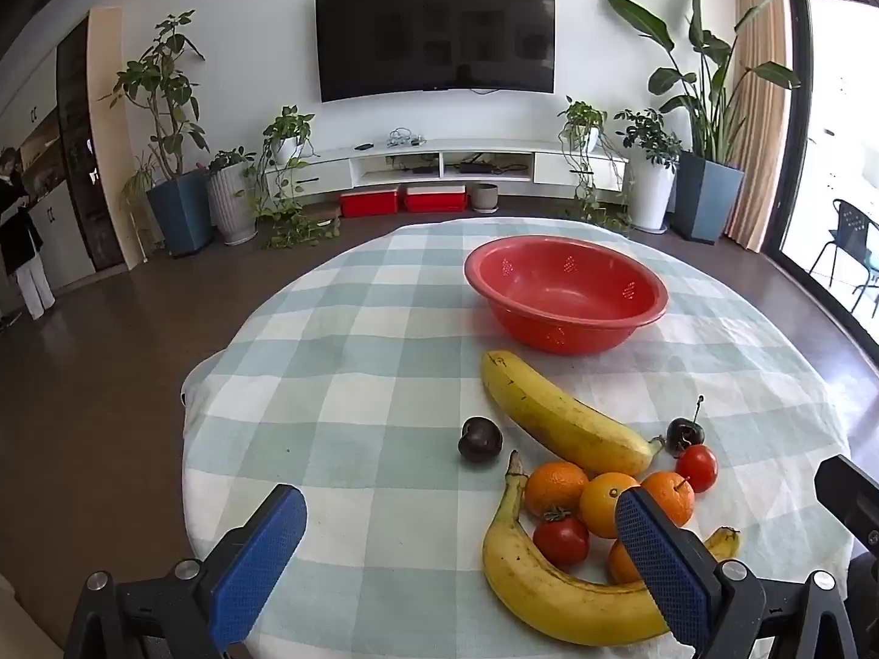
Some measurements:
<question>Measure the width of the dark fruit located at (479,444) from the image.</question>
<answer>It's about 0.028 m across.</answer>
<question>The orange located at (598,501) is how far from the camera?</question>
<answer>0.188 m or so.</answer>
